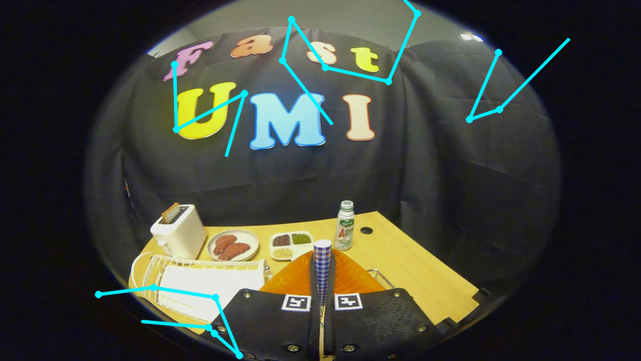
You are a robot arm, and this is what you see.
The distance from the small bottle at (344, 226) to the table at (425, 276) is 12.3 inches.
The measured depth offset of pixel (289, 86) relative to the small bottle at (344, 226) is 6.8 inches.
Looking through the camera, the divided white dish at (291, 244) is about 20.3 inches away.
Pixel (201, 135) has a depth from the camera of 21.5 inches.
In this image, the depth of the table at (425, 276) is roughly 13.4 inches.
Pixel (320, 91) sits 27.4 inches from the camera.
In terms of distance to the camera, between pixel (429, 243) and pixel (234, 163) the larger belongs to pixel (429, 243).
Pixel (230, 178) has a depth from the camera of 25.4 inches.
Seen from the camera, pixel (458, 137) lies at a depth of 22.9 inches.
